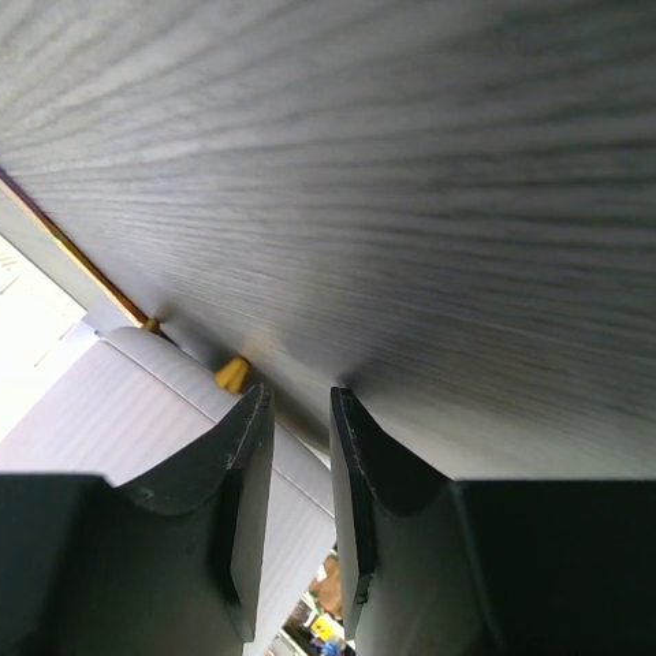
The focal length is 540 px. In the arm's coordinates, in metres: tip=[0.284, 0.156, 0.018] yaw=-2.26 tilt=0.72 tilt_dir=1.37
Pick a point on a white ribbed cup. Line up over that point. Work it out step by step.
White ribbed cup: at (130, 397)
Spot straight below the gripper: (316, 371)
Error right in the image ≈ -0.058 m
Error up in the image ≈ -0.051 m
Image right, in the arm's axes = (cos(yaw), sin(yaw)) = (cos(-2.26), sin(-2.26)) = (-0.636, -0.772)
Image up, in the arm's axes = (-sin(yaw), cos(yaw)) = (0.772, -0.636)
Move = error right * image right + error up * image up = -0.058 * (-0.636, -0.772) + (-0.051) * (0.772, -0.636) = (-0.002, 0.077) m
Target = tip + move = (0.284, 0.156) + (-0.002, 0.077) = (0.282, 0.233) m
Distance to move = sqrt((-0.002)^2 + 0.077^2) = 0.077 m
Lined up already (within 0.02 m)? 0.077 >= 0.02, so no
